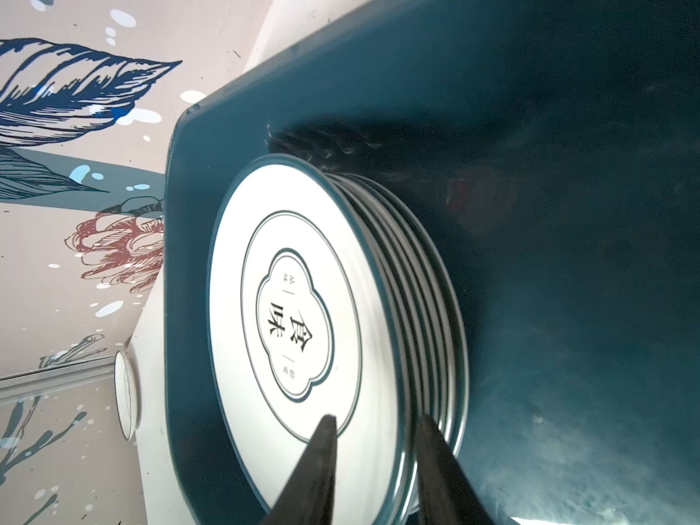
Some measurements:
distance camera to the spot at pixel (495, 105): 103 mm
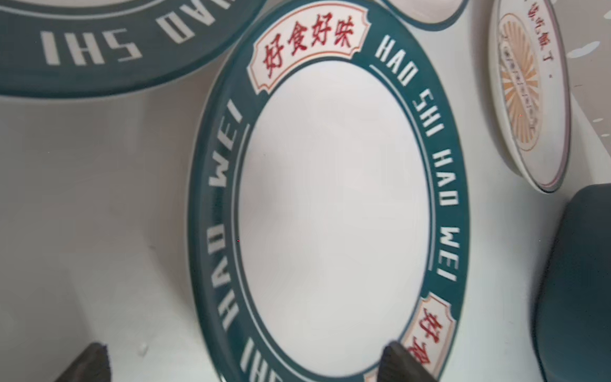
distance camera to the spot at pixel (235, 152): 122 mm
